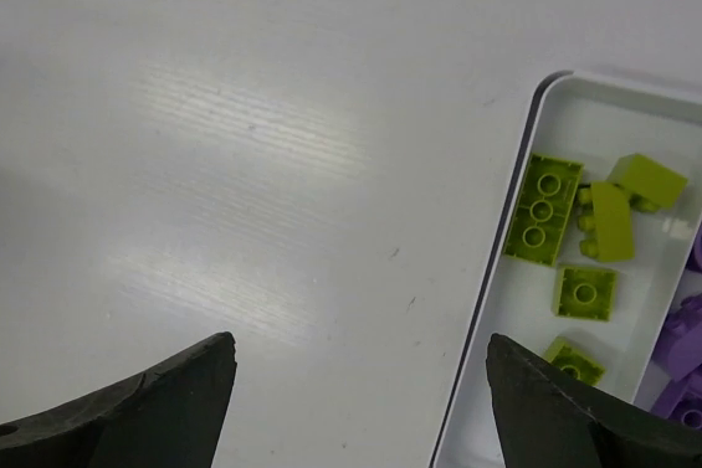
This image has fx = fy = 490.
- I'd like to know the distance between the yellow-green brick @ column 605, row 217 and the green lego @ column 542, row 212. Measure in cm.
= 3.6
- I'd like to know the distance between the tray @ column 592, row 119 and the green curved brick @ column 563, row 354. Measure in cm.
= 14.7
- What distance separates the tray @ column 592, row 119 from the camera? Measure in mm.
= 299
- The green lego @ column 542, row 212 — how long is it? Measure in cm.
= 6.2
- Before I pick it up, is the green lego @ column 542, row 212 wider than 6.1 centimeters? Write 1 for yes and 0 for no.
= 0
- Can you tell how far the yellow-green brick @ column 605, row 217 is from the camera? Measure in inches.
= 10.9
